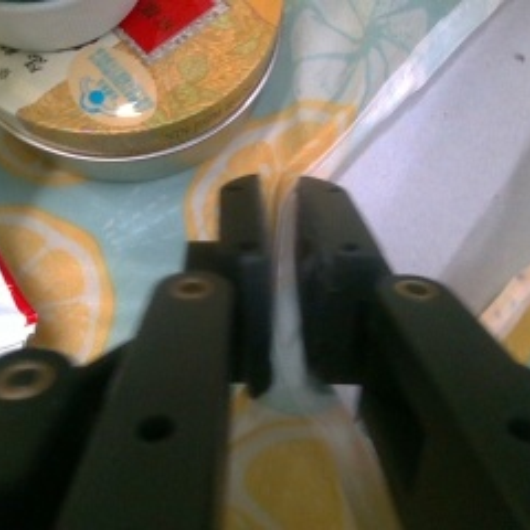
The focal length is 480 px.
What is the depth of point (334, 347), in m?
0.069
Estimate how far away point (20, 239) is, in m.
0.104
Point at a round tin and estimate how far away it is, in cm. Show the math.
Location: (129, 104)
Endpoints: (108, 34), (108, 177)
Size in pixels = 177 - 34 = 143 px
Physical size ~ 2.8 cm
Depth = focal length * physical size / size in pixels = 480 * 2.8 / 143 = 9.4 cm
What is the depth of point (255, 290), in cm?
6.7
